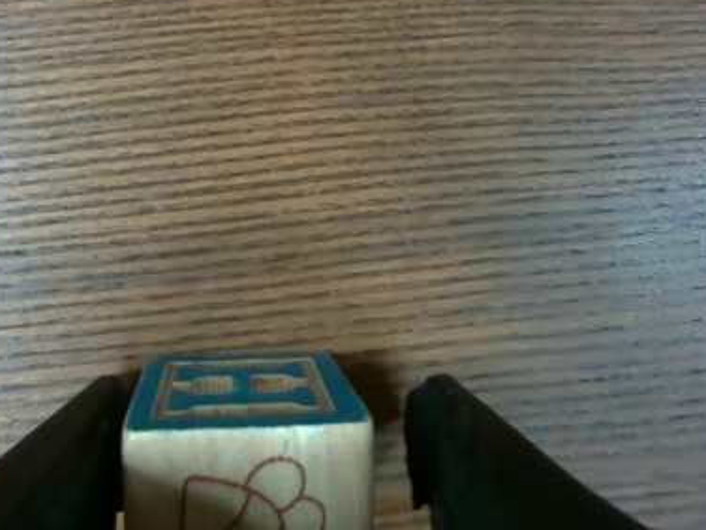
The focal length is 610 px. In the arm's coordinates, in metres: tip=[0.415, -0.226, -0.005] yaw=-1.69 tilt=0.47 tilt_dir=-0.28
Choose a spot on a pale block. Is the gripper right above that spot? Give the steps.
Pale block: at (246, 427)
Going straight down, the gripper lands at: (274, 409)
Error right in the picture ≈ -0.005 m
Error up in the picture ≈ 0.006 m, after correcting for the viewing angle (in raw pixels, the point is below the landing spot)
Picture right, in the arm's axes = (cos(yaw), sin(yaw)) = (cos(-1.69), sin(-1.69)) = (-0.119, -0.993)
Picture up, in the arm's axes = (-sin(yaw), cos(yaw)) = (0.993, -0.119)
Move = error right × picture right + error up × picture up = -0.005 × (-0.119, -0.993) + 0.006 × (0.993, -0.119) = (0.007, 0.004) m
Target = tip + move = (0.415, -0.226) + (0.007, 0.004) = (0.422, -0.222) m
Length of the move = √(0.007² + 0.004²) = 0.008 m
Lined up (within 0.02 m)? 0.008 < 0.02, so yes
